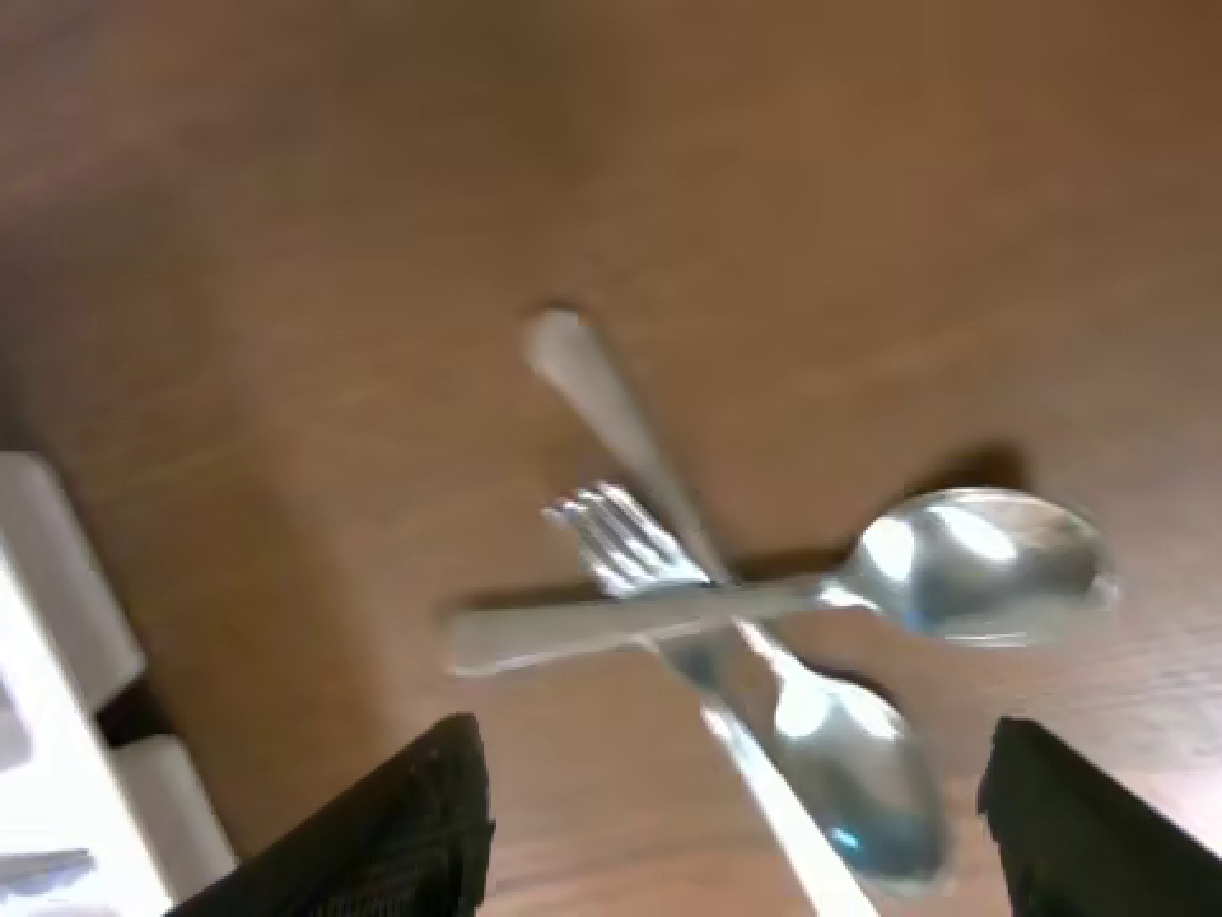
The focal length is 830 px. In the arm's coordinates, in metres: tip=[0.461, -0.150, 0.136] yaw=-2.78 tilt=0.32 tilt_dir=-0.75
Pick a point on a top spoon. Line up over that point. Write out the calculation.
Top spoon: at (983, 561)
Where the gripper would land: (808, 509)
Gap right in the picture ≈ 0.049 m
Gap up in the picture ≈ -0.013 m
Picture right, in the arm's axes = (cos(yaw), sin(yaw)) = (cos(-2.78), sin(-2.78)) = (-0.935, -0.354)
Picture up, in the arm's axes = (-sin(yaw), cos(yaw)) = (0.354, -0.935)
Move = gap right · picture right + gap up · picture up = 0.049 · (-0.935, -0.354) + (-0.013) · (0.354, -0.935) = (-0.050, -0.005) m
Goal = tip + move = (0.461, -0.150) + (-0.050, -0.005) = (0.411, -0.155) m
Distance to move = √((-0.050)² + (-0.005)²) = 0.050 m
Lined up before moving (within 0.02 m)? 0.050 ≥ 0.02, so no
